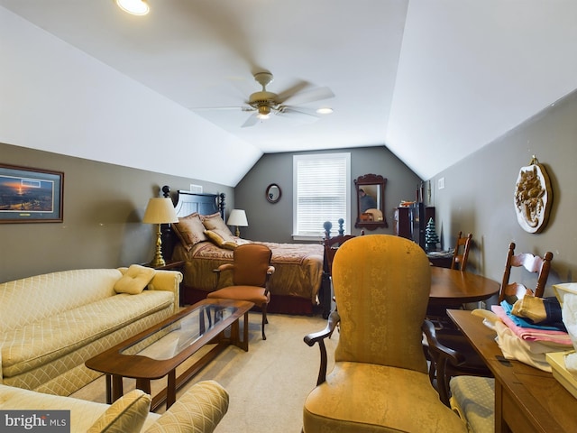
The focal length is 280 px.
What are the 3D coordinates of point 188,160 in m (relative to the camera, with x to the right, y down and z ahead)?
(-1.64, -0.93, 4.55)

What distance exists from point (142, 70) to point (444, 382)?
342cm

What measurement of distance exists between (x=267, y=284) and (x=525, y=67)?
2.80 meters

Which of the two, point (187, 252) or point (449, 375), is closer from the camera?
point (449, 375)

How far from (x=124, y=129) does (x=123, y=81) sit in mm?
599

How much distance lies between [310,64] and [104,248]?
316 centimetres

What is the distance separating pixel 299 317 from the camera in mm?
3633

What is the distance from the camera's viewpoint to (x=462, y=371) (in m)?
1.61

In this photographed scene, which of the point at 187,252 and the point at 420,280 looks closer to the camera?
the point at 420,280

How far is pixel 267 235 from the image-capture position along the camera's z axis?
21.2 ft

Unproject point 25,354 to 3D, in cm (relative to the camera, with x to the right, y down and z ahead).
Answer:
(-167, 88, 176)

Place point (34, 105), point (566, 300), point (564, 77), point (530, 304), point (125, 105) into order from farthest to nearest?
point (125, 105)
point (34, 105)
point (564, 77)
point (530, 304)
point (566, 300)

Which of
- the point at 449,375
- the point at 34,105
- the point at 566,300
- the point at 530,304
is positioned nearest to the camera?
the point at 566,300

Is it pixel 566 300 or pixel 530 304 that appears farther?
pixel 530 304

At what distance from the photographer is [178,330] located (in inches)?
90.8

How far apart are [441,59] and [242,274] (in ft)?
9.35

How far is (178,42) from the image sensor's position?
223 centimetres

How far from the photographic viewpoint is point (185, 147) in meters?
4.27

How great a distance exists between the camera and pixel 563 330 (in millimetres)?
1002

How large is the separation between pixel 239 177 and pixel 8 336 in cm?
490

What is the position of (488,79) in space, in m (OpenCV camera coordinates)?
(1.34, -0.91, 1.86)

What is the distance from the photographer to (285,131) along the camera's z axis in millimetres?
4707

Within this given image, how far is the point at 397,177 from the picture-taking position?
18.7ft
